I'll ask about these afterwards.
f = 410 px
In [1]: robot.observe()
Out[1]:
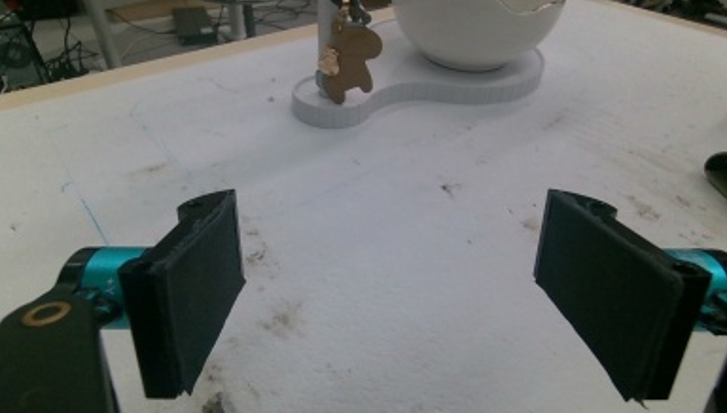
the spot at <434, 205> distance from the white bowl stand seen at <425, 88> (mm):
129
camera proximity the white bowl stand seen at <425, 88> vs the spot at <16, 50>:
white bowl stand seen at <425, 88>
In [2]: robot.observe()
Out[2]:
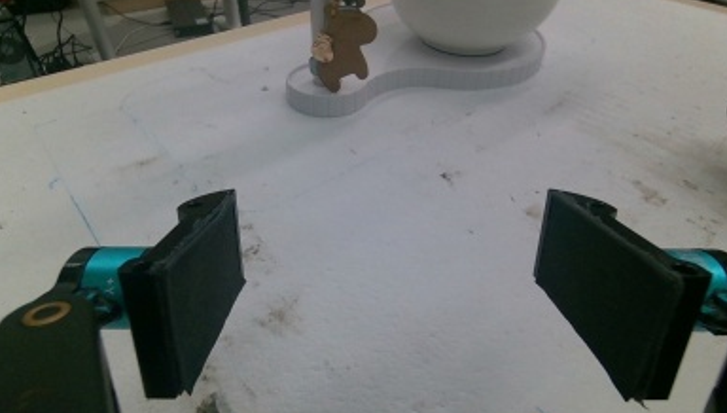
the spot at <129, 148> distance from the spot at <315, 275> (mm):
152
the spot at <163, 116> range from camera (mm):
274
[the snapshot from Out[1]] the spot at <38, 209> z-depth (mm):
213
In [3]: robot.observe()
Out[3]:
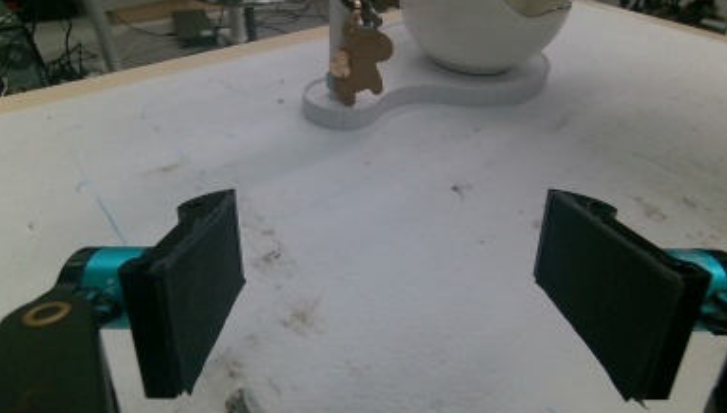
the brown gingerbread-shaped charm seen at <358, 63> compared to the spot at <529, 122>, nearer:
brown gingerbread-shaped charm seen at <358, 63>
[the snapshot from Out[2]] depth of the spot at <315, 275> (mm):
185
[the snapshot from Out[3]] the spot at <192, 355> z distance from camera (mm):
76
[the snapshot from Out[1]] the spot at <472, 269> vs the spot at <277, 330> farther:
spot at <472, 269>
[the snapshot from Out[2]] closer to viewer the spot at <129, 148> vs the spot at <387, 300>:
spot at <387, 300>
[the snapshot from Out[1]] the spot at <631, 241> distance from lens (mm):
78
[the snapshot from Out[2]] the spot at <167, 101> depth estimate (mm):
289
